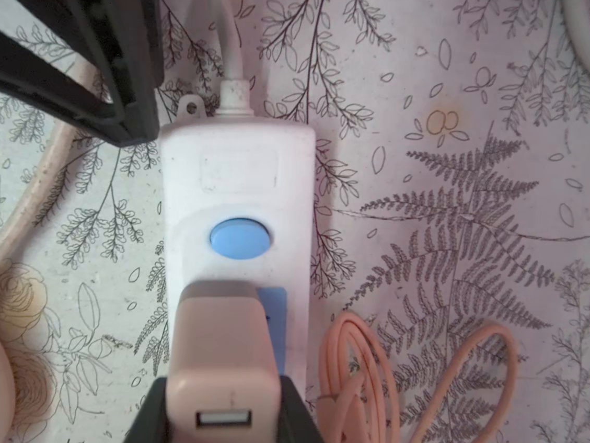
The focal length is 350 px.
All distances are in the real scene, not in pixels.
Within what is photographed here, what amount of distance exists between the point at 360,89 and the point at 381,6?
0.029m

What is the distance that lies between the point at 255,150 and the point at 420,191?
0.275ft

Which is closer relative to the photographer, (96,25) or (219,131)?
(96,25)

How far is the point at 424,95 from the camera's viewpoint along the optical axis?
153 mm

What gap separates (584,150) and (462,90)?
2.47 inches

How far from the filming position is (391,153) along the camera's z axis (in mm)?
155

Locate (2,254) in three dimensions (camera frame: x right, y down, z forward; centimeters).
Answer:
(-10.6, 1.2, 11.0)

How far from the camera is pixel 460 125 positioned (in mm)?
160

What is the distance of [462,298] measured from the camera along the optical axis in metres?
0.183

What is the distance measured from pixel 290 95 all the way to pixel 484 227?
0.337 ft

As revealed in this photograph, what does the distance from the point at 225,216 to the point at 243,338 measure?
0.039 meters

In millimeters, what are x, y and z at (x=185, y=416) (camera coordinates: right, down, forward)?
(-24, 39, 75)

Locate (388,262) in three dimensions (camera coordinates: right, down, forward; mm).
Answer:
(39, 16, 168)

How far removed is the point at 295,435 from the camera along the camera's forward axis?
74 millimetres

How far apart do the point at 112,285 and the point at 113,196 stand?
0.036 metres

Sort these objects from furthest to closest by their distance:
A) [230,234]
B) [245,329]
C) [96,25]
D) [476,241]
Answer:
[476,241]
[230,234]
[245,329]
[96,25]

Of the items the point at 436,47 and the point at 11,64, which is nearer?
the point at 11,64

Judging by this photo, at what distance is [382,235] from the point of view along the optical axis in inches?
6.45

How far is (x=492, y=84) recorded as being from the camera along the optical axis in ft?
0.522

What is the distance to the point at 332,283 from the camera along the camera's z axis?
0.536 ft

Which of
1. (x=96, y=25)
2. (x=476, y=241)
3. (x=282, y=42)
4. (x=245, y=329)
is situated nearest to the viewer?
(x=96, y=25)

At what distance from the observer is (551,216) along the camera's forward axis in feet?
0.601

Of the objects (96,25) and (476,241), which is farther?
(476,241)
